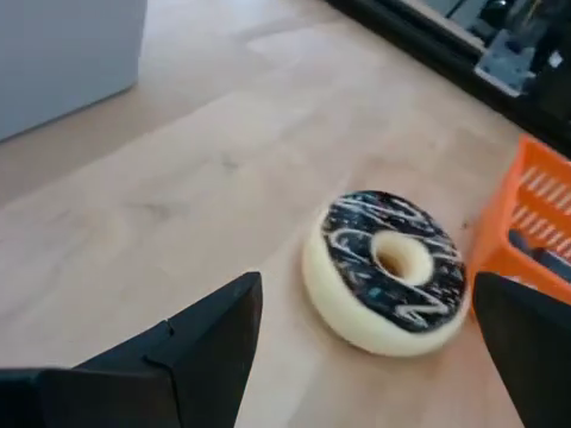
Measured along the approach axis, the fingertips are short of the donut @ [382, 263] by 61 millimetres.
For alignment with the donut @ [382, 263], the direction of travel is right.
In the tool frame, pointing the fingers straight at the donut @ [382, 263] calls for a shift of 13 millimetres to the right and 24 millimetres down.
